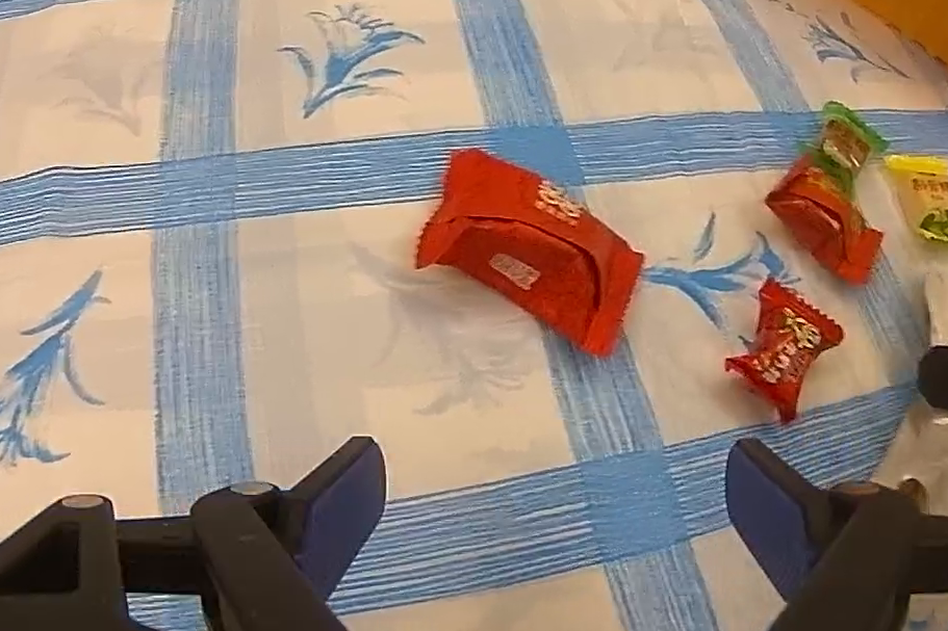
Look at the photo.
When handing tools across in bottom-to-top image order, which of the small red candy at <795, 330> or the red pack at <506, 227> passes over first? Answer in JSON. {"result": "the small red candy"}
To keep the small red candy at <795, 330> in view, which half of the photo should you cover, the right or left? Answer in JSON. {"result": "left"}
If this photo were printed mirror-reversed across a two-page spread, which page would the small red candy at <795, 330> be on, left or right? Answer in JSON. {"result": "left"}
